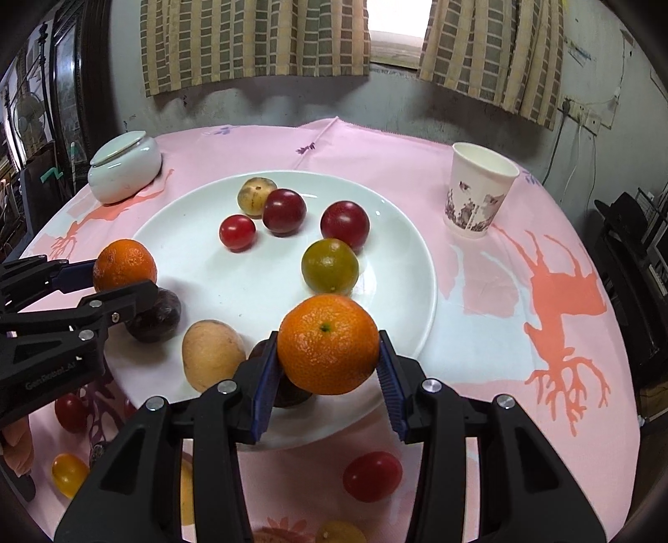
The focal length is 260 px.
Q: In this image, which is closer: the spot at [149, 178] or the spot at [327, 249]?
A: The spot at [327, 249].
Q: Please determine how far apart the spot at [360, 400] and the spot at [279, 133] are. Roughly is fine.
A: Approx. 44 cm.
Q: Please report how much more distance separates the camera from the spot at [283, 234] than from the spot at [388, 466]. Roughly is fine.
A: Approx. 13 cm.
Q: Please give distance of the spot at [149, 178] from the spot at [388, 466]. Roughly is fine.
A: Approx. 45 cm.
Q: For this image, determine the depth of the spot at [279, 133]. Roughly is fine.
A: Approx. 41 cm.
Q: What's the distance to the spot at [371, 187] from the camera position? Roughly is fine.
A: Approx. 28 cm.
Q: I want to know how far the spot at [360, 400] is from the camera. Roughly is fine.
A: Approx. 11 cm.
